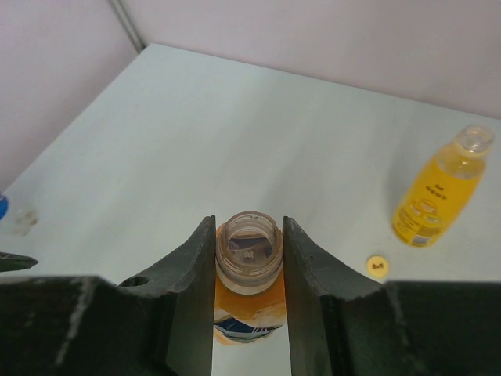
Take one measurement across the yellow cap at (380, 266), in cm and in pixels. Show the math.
Physical size: about 3.0 cm
Edges: (366, 266), (388, 266)
Size in pixels = 388 - 366 = 22 px
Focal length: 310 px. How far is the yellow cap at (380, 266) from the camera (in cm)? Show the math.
Distance = focal length * physical size / size in pixels = 310 * 3.0 / 22 = 42.3 cm
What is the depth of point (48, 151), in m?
0.708
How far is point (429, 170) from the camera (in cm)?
33.7
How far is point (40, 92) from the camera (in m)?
0.714
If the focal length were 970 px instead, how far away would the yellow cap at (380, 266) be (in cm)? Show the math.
Distance = focal length * physical size / size in pixels = 970 * 3.0 / 22 = 132.3 cm
